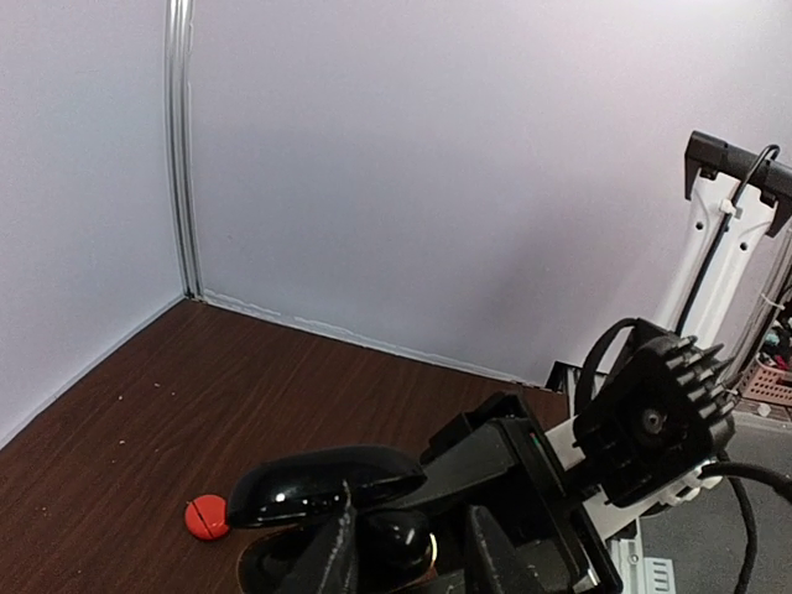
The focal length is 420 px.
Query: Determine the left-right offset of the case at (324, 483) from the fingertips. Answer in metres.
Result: 0.021 m left.
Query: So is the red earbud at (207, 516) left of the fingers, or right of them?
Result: Left.
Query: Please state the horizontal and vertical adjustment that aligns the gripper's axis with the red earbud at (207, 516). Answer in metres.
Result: 0.201 m left, 0.244 m down.
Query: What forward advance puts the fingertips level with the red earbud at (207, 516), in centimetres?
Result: 16.7 cm.
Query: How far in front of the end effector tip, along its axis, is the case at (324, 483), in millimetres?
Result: 5 mm.
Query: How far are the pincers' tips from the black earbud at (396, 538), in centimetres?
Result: 0.5 cm.
